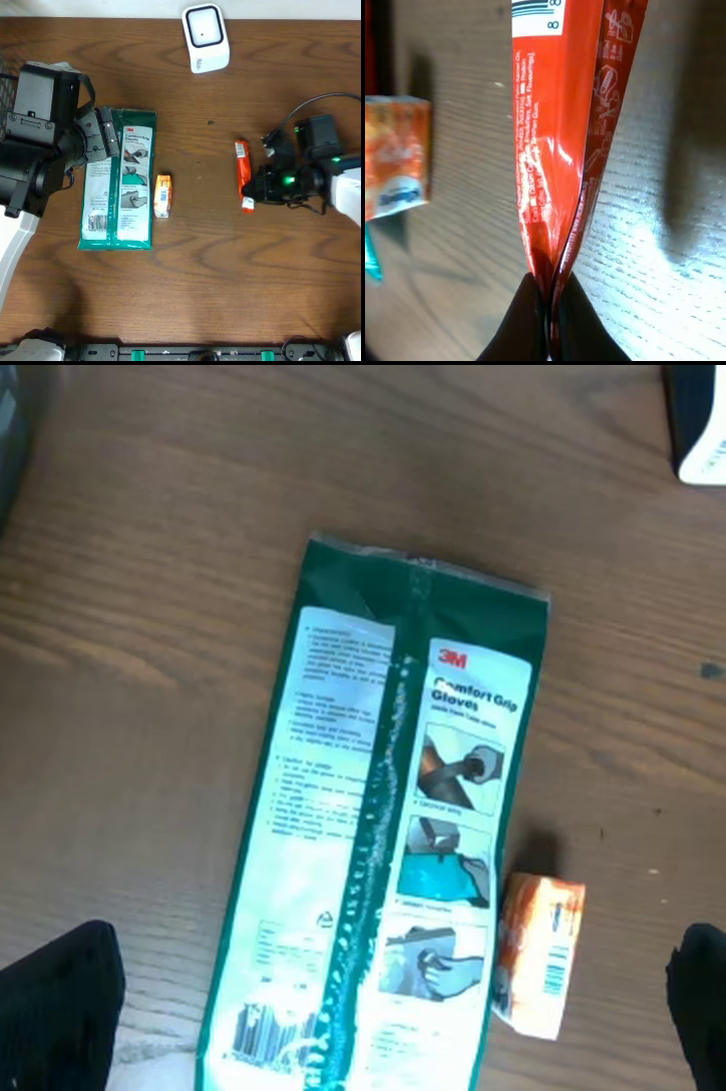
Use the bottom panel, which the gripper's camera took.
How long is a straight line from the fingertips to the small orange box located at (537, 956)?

24.6 cm

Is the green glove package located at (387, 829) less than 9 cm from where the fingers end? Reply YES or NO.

NO

